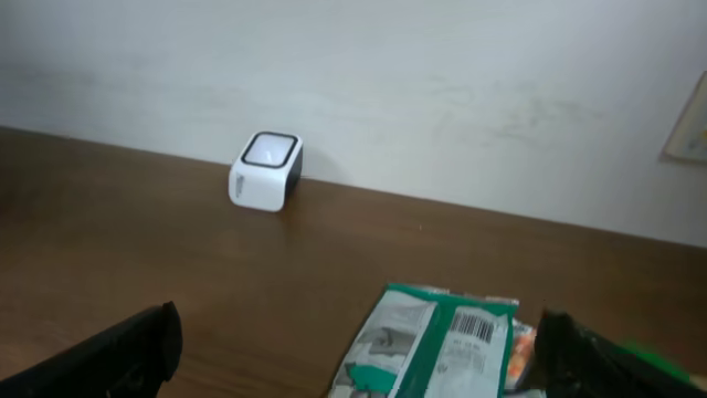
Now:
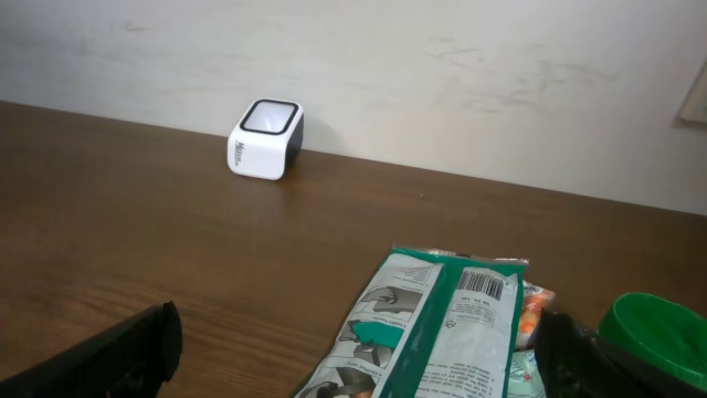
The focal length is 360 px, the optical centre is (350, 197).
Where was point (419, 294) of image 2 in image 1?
[412, 336]
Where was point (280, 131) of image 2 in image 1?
[280, 163]
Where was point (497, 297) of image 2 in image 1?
[487, 341]
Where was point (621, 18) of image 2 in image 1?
[609, 60]
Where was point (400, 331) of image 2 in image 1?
[393, 376]
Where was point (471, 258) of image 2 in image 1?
[464, 296]
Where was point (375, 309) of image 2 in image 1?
[370, 351]
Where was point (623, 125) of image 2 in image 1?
[614, 160]
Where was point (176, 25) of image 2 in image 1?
[181, 60]
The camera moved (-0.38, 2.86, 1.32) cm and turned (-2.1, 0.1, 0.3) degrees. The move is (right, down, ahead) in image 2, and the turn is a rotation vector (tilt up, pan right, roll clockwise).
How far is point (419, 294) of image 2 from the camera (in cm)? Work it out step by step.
In image 1: (412, 336)
Lens distortion: small
Corrected for the turn = (412, 336) rotated by (2.1, -0.1, -0.3) degrees = (411, 321)
Shift in y = 321 - 294 = 27 px
Pixels from centre = 321 - 197 = 124 px
Depth = (focal length * move down - pixels from centre * move ahead) / shift = (360 * 2.86 - 124 * 1.32) / 27 = (1029.6 - 163.68) / 27 = 865.92 / 27 = 32.1 cm
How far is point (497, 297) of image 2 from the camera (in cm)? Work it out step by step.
In image 1: (487, 341)
Lens distortion: small
Corrected for the turn = (487, 341) rotated by (2.1, -0.1, -0.3) degrees = (485, 325)
Shift in y = 325 - 297 = 28 px
Pixels from centre = 325 - 197 = 128 px
Depth = (focal length * move down - pixels from centre * move ahead) / shift = (360 * 2.86 - 128 * 1.32) / 28 = (1029.6 - 168.96) / 28 = 860.64 / 28 = 30.7 cm
